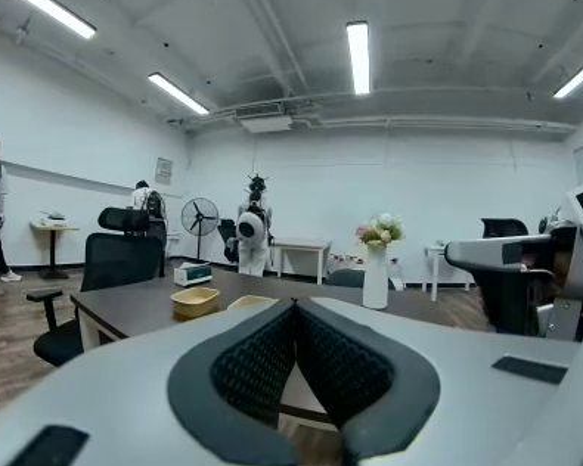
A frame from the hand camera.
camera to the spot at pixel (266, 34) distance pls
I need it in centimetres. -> 215.2 cm
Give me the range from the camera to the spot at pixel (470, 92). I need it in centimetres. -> 275.6 cm
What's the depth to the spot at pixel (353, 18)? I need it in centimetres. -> 191.9 cm
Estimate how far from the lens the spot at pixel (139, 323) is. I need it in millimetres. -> 548 mm
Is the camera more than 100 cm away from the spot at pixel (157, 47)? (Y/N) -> Y
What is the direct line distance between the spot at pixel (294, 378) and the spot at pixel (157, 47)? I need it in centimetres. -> 378.3 cm
